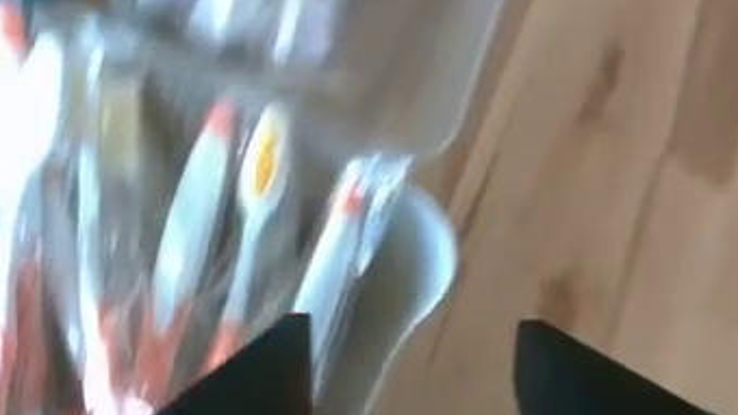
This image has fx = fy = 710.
Camera-to-spot at pixel (109,292) range (inches)? Round it. Answer in a sentence. I'd say 8 inches.
Pick the nearer of the spot at pixel (140,120) and the spot at pixel (218,411). Answer in a sentence. I'd say the spot at pixel (218,411).
What is the depth value of the spot at pixel (5,387) (inches)? Round it. Tell me briefly. 8 inches, roughly.
how far away is the spot at pixel (287,359) from the camera in this shot
Measure in inches. Round it. Tell me briefly. Roughly 3 inches from the viewpoint.
is the spot at pixel (695,90) further away than 20 inches from cam
Answer yes or no. No.
